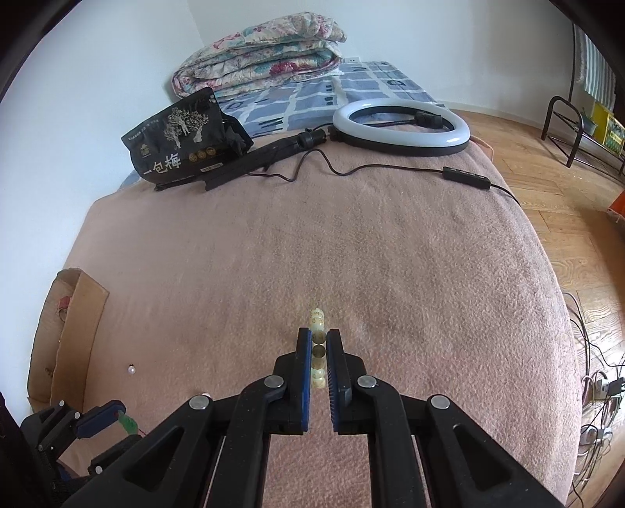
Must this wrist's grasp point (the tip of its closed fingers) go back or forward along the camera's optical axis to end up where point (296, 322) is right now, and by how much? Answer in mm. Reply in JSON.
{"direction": "forward", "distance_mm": 70}

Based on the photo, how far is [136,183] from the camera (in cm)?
46.7

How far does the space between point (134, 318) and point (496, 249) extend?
1.383 feet

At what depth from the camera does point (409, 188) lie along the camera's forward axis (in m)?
0.263

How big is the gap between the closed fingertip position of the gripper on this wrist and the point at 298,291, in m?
0.089

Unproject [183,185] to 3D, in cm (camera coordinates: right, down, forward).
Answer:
(-24.5, -16.0, 38.2)

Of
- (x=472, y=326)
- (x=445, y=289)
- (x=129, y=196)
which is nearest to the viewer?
(x=472, y=326)

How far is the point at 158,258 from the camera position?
284mm

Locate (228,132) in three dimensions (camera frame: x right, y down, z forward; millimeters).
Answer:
(-131, -212, 307)

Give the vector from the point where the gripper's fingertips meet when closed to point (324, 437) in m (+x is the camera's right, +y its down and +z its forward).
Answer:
(0.006, 0.083, 0.015)

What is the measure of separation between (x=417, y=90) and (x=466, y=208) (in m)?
0.593

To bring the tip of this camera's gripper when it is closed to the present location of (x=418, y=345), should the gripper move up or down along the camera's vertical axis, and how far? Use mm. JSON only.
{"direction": "down", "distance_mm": 21}

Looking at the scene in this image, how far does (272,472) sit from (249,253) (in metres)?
0.213

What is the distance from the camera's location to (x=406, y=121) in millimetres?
361

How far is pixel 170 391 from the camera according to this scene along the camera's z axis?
179mm

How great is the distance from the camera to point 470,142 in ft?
1.042

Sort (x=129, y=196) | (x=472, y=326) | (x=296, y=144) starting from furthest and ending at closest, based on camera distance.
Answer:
1. (x=129, y=196)
2. (x=296, y=144)
3. (x=472, y=326)

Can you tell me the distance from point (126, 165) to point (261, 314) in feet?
2.782

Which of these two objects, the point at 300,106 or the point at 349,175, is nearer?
the point at 349,175

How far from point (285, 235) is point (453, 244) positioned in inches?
6.93

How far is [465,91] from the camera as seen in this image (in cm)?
96.5

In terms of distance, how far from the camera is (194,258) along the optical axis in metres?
0.267

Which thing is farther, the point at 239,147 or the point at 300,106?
the point at 300,106

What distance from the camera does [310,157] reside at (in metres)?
0.338

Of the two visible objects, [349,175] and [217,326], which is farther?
[349,175]

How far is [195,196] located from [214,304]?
0.221 metres

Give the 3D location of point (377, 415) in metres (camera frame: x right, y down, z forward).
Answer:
(0.019, 0.044, 0.062)
